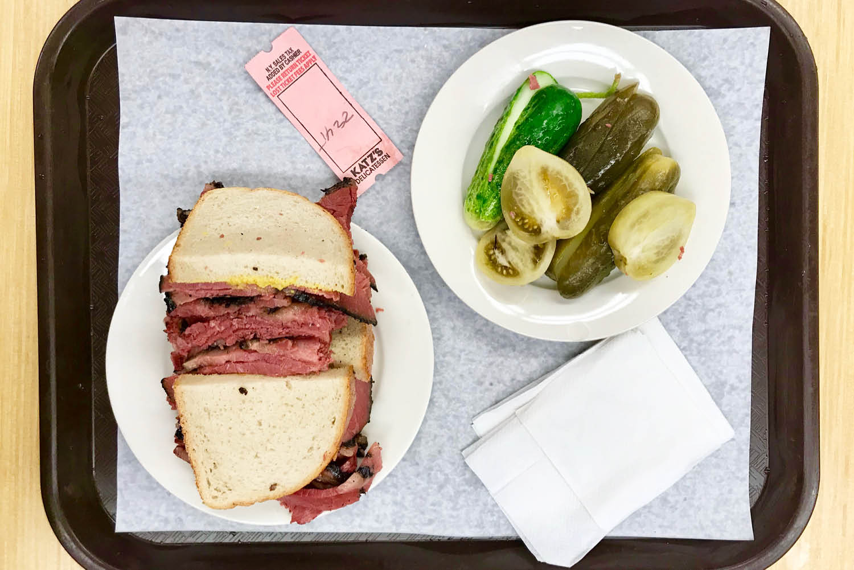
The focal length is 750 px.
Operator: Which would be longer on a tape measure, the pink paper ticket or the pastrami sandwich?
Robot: the pastrami sandwich
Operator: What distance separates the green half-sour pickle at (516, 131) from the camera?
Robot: approximately 43.1 cm
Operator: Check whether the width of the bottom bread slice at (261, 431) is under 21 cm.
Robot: yes
